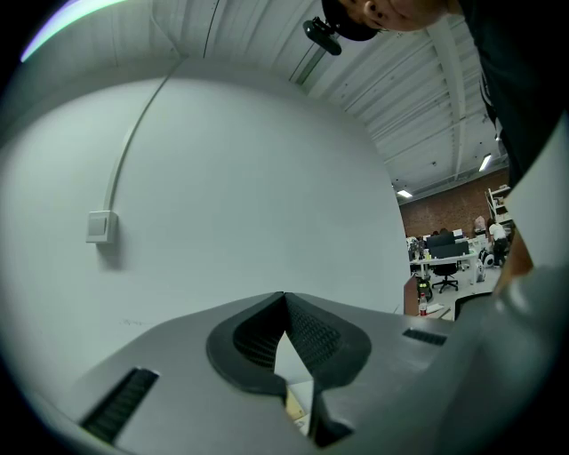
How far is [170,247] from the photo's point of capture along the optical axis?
30.2 cm

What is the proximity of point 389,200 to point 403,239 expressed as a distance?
0.43 m

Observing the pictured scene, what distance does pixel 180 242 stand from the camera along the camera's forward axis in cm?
31.8

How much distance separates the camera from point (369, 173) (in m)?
0.97

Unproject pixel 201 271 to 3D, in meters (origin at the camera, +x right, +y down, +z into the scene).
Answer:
(-0.231, 0.122, 0.329)

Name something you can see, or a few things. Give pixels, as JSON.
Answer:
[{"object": "small wall box", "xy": [101, 226]}]

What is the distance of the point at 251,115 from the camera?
527mm

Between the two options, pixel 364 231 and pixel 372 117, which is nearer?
pixel 364 231

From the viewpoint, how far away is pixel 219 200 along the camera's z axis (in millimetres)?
394

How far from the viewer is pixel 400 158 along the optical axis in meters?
2.09

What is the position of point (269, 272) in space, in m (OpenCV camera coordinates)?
(-0.048, 0.145, 0.421)

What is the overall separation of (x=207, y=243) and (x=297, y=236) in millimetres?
305

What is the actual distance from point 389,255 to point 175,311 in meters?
1.25

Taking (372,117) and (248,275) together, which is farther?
(372,117)

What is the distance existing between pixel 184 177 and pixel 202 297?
36.4cm

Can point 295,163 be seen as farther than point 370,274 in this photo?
No

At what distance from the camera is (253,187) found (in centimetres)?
45.9

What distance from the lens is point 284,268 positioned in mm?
448
